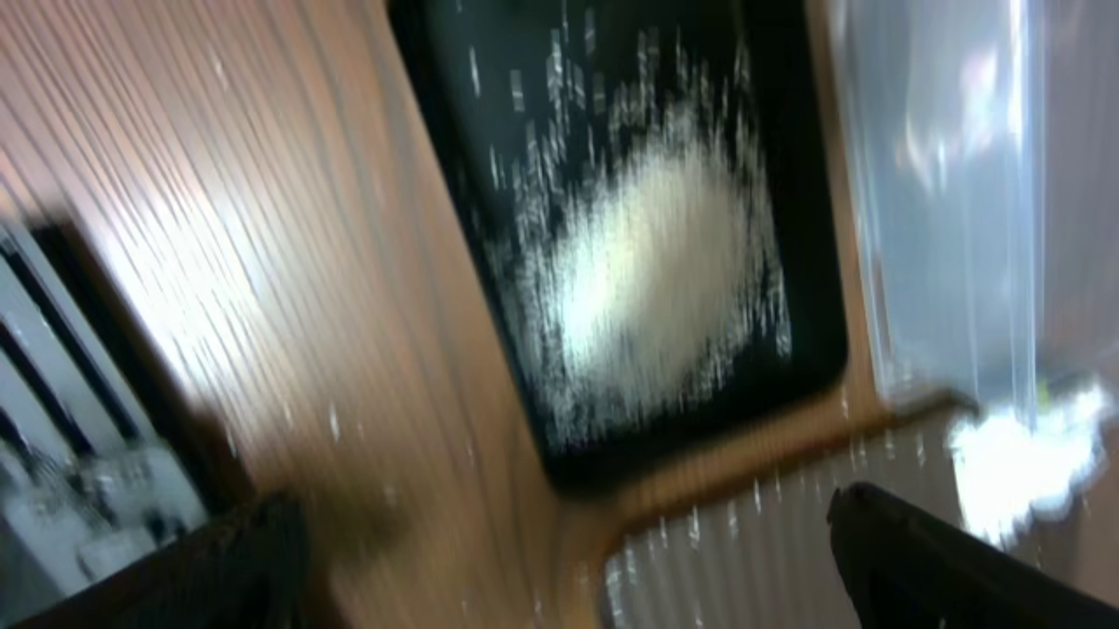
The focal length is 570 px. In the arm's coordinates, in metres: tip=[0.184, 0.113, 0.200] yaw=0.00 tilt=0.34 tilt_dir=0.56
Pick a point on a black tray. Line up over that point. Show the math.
Black tray: pixel (495, 34)
Going straight down, the gripper lands at: (442, 270)
Offset right in the image ~ 0.029 m
Offset up in the image ~ 0.113 m
Image right, in the arm's axes = (cos(yaw), sin(yaw)) = (cos(0.00), sin(0.00)) = (1.000, 0.000)
Image up, in the arm's axes = (-sin(yaw), cos(yaw)) = (0.000, 1.000)
Move = offset right * image right + offset up * image up = 0.029 * (1.000, 0.000) + 0.113 * (0.000, 1.000) = (0.029, 0.113) m
New position = tip + move = (0.184, 0.113) + (0.029, 0.113) = (0.213, 0.226) m
Distance to move = sqrt(0.029**2 + 0.113**2) = 0.117 m
Already lined up (within 0.02 m)? 0.117 >= 0.02, so no
